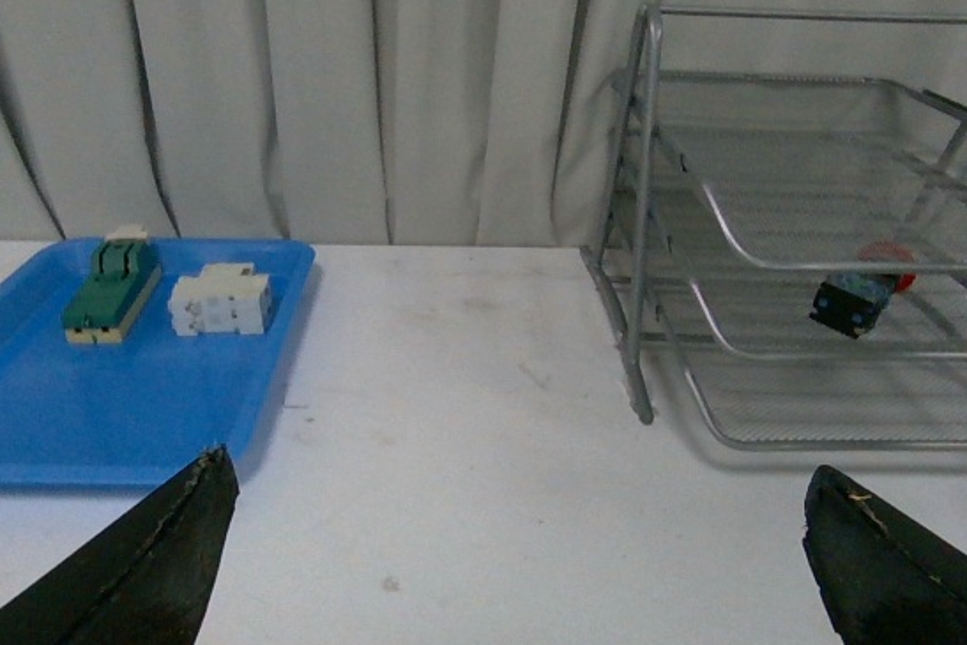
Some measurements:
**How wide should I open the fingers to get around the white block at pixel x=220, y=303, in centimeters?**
Around 8.3 centimeters.

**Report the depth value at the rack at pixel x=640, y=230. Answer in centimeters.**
Around 52.6 centimeters.

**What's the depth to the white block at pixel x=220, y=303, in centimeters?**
Around 58.4 centimeters.

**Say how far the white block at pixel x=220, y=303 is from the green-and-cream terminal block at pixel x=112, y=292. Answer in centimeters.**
Around 9.9 centimeters.

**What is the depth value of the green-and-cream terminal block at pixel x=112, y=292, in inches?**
Around 23.6 inches.

